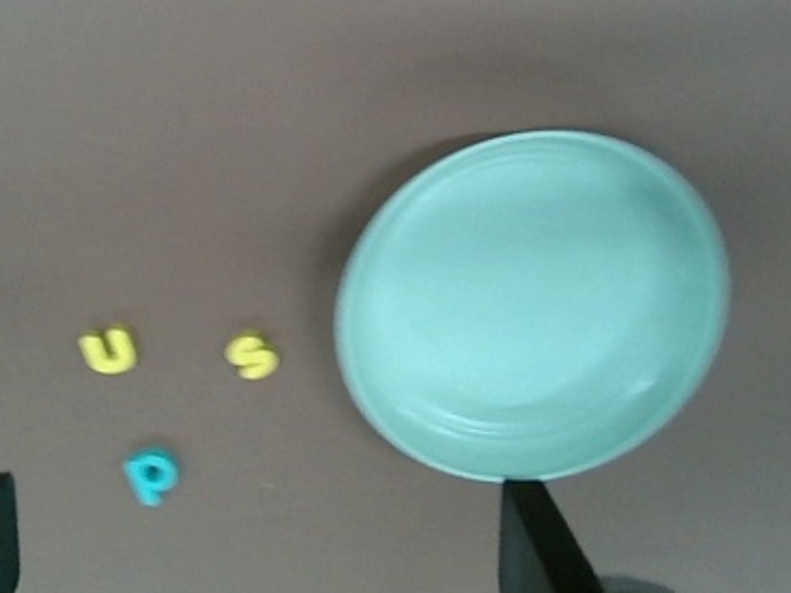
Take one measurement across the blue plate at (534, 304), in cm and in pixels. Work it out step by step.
Physical span: about 19.6 cm
Edge pixels: (338, 306), (725, 306)
Span in the image = 725 - 338 = 387 px
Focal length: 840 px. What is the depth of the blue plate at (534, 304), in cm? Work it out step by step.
Distance = focal length * physical span / span in the image = 840 * 19.6 / 387 = 42.5 cm
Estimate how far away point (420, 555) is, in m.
0.50
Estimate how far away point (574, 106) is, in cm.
41.0
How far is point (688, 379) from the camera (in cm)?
43.5
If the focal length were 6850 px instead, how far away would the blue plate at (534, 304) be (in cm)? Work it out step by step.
Distance = focal length * physical span / span in the image = 6850 * 19.6 / 387 = 346.9 cm
